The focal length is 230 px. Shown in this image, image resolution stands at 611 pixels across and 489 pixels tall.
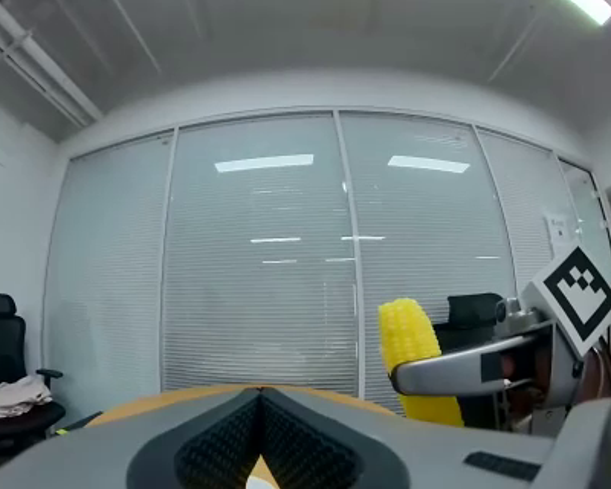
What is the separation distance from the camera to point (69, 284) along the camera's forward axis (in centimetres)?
107.1

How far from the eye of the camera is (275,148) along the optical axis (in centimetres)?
140.8

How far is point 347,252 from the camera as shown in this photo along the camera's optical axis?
124.0cm

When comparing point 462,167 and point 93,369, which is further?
point 462,167

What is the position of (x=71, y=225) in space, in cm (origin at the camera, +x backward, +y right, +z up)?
(-119.4, -172.1, 21.2)

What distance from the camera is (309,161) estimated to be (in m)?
1.391

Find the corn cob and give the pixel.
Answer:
[410, 343]

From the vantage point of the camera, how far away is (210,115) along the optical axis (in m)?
1.470

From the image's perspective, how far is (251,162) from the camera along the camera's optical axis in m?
1.369

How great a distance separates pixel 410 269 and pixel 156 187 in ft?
5.283

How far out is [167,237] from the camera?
120.2 centimetres

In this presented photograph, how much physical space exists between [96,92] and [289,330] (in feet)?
9.534

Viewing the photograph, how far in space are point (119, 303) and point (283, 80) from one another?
1939 millimetres

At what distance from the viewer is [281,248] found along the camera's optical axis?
48.23 inches

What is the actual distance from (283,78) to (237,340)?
6.069 ft

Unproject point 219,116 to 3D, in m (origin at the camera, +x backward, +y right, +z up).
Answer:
(-1.456, -0.562, 0.910)

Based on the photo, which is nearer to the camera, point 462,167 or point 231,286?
point 231,286
